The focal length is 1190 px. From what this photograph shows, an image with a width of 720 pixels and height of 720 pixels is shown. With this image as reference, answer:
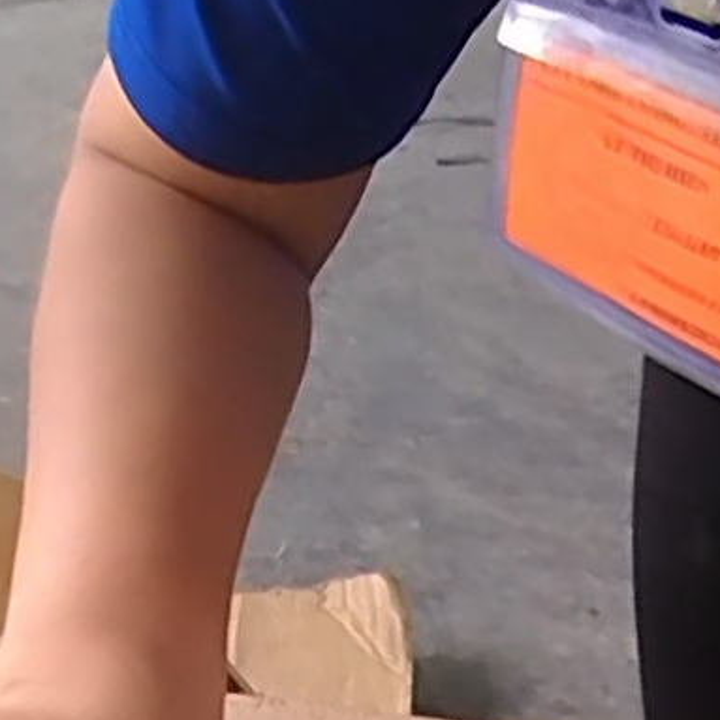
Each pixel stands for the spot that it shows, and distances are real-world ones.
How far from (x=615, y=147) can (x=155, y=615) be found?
150 millimetres

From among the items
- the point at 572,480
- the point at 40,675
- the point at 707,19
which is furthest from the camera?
the point at 572,480

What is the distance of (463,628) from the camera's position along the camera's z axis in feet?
4.95

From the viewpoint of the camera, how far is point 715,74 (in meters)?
0.24

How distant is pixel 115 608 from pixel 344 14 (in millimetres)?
168

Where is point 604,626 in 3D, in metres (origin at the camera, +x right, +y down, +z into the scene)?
(0.317, 0.346, 1.521)

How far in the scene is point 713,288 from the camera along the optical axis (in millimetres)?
261

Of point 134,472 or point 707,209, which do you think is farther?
point 134,472

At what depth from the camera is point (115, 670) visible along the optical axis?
0.26m

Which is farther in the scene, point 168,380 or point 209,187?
point 209,187

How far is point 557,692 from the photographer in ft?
4.65

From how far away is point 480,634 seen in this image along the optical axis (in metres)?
1.51

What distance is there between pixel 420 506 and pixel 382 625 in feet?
1.11

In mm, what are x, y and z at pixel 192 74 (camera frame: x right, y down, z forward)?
(-48, -82, 351)

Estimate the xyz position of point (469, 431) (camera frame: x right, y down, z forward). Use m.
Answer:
(0.176, 0.117, 1.922)

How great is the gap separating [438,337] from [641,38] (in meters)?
1.77

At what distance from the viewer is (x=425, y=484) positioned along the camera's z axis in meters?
1.70

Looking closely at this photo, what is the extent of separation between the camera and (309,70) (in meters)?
0.34

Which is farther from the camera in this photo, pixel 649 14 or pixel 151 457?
pixel 151 457

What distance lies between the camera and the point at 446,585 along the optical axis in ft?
5.15

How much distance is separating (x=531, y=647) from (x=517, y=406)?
1.835 ft

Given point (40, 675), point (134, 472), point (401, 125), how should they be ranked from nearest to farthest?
point (40, 675) → point (134, 472) → point (401, 125)

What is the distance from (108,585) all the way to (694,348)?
148mm
